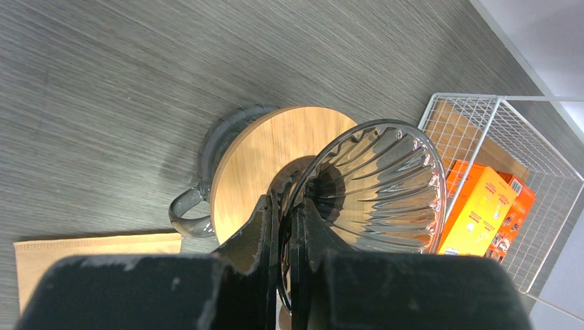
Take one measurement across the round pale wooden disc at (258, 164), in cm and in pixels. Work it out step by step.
Real size ≈ 8.6 cm
Edges: (210, 207), (322, 107)
Apparent size = √((322 - 210)² + (207 - 107)²) = 150 px
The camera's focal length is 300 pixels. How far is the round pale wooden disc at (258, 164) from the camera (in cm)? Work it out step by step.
Depth = focal length × real size / apparent size = 300 × 8.6 / 150 = 17.2 cm
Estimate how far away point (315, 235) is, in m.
0.091
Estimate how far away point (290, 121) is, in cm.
17.3
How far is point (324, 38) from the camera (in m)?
0.284
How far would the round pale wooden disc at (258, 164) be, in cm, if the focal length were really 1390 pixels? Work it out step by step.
Depth = focal length × real size / apparent size = 1390 × 8.6 / 150 = 79.7 cm
